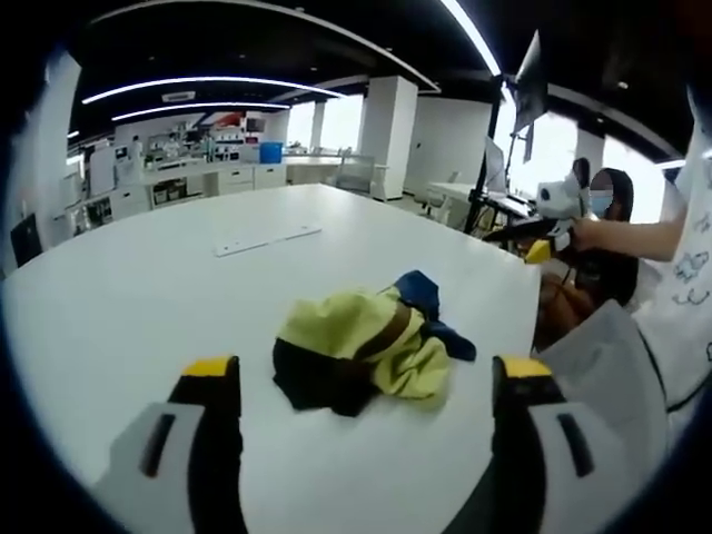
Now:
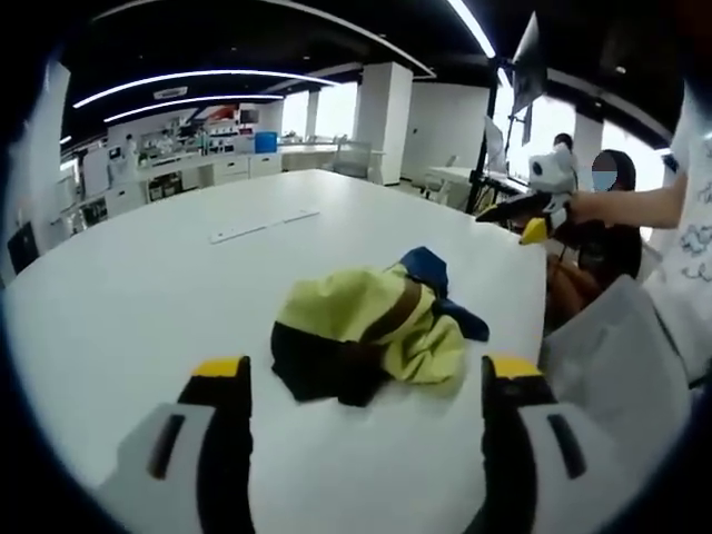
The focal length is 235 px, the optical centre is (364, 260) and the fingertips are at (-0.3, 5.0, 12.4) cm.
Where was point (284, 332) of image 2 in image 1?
[284, 347]
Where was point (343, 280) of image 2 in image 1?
[339, 303]
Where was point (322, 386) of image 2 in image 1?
[318, 398]
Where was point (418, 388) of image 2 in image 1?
[405, 402]
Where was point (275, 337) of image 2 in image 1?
[276, 352]
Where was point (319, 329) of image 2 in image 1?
[317, 346]
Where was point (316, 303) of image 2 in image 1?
[314, 322]
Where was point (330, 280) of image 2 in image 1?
[328, 303]
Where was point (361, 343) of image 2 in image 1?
[354, 360]
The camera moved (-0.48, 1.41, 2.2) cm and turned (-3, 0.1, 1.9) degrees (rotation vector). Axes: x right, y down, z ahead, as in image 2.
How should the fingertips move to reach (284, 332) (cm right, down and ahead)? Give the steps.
Same point in image 1: (284, 347)
Lens distortion: small
With the camera's turn undone = (284, 347) rotated by (3, -0.1, -1.9) degrees = (288, 336)
Disparity in x = 288 - 284 = 4 px, too small to triangulate
Depth ≈ 22.3 cm
Right of the camera ≈ -8.3 cm
Down from the camera ≈ 7.4 cm
Offset = (right, down, depth) - fingertips = (-8.3, 7.4, 22.3) - (-0.3, 5.0, 12.4) = (-8.0, 2.4, 9.9) cm
Between the fingers? no
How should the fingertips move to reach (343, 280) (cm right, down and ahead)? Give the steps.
Same point in image 1: (339, 303)
Lens distortion: small
With the camera's turn undone = (339, 303) rotated by (3, -0.1, -1.9) degrees = (340, 291)
Disparity in y = 291 - 280 = 11 px
Pixels from centre = 291 - 260 = 31 px
Depth = (focal length × move down - pixels from centre × move ahead) / disparity = (235 × 1.41 - 31 × 2.2) / 11 = (331.35 - 68.2) / 11 = 263.15 / 11 = 23.9 cm
Right of the camera = (x - centre x) × depth / focal length = (343 - 364) × 23.9 / 235 = -2.1 cm
Down from the camera = (y - centre y) × depth / focal length = (280 - 260) × 23.9 / 235 = 2.0 cm
Offset = (right, down, depth) - fingertips = (-2.1, 2.0, 23.9) - (-0.3, 5.0, 12.4) = (-1.8, -3.0, 11.5) cm
Between the fingers? no
